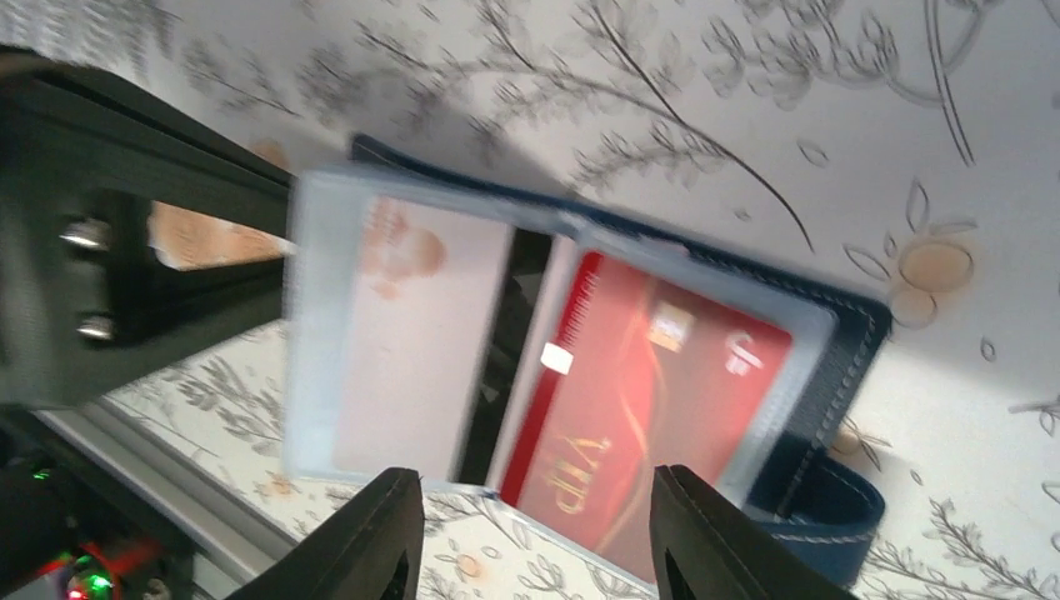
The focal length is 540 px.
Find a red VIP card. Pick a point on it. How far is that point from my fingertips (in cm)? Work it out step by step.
Where the fingertips would meet: pixel (543, 495), depth ≈ 9.5 cm
Red VIP card: pixel (660, 361), depth ≈ 13.4 cm
Forward = object depth - fingertip depth = 13.4 - 9.5 = 3.9 cm
Right of the fingertips ≈ 3.0 cm
Down from the fingertips ≈ -2.0 cm
Straight-line distance = √(forward² + right² + down²) = √(3.9² + 3.0² + (-2.0)²) = 5.3 cm
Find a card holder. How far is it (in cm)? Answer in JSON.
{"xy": [811, 503], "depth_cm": 13.5}
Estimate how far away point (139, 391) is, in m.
0.267
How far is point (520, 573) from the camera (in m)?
0.189
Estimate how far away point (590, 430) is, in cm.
14.8
